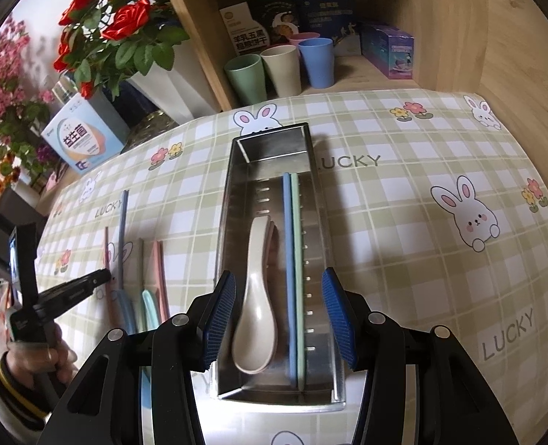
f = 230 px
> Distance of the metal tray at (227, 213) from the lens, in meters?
About 0.212 m.
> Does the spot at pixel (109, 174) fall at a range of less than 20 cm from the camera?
No.
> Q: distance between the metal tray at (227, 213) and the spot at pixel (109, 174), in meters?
About 0.416 m.
